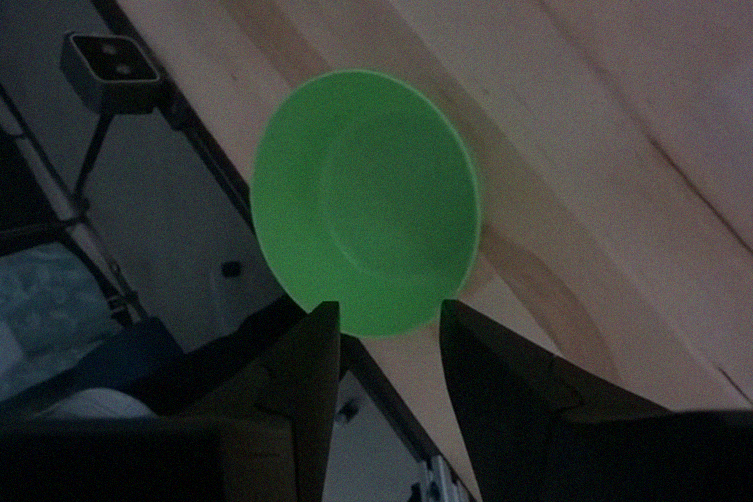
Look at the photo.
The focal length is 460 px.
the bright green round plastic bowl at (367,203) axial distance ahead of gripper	15 cm.
